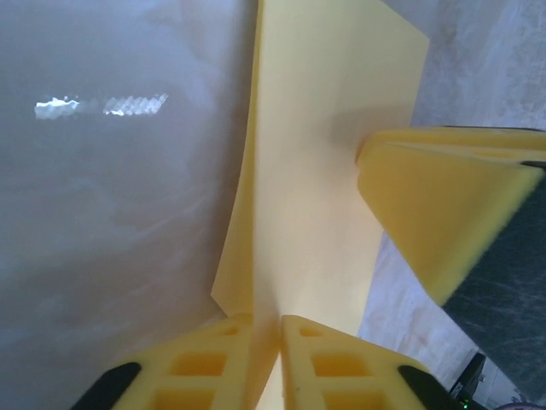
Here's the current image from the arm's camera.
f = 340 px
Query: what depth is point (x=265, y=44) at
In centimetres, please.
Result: ~8.5 cm
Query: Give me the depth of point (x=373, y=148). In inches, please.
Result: ~4.5 in
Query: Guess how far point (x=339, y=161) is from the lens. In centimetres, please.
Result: ~12.0 cm
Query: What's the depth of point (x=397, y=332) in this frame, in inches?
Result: ~8.4 in
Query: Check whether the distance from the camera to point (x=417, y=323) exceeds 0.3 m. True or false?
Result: false
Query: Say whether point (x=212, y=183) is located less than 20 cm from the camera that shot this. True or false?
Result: true
